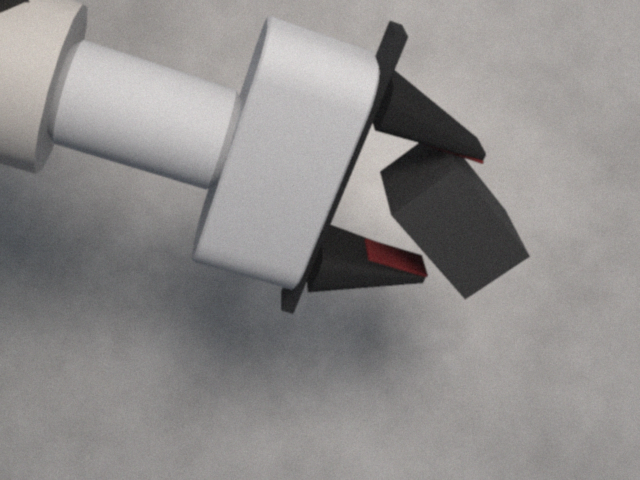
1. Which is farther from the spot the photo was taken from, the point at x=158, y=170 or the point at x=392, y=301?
point at x=392, y=301
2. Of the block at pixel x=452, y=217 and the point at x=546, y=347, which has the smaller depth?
block at pixel x=452, y=217
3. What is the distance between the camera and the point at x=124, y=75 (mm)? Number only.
310
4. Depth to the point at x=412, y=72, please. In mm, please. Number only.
619
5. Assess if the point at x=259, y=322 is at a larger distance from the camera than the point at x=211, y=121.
yes
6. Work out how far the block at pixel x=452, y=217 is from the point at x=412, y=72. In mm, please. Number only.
307
